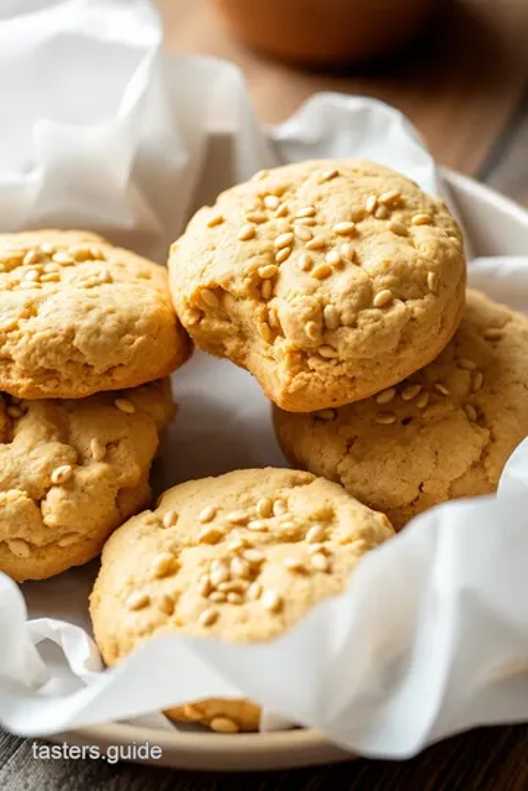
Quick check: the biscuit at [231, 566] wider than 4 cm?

Yes

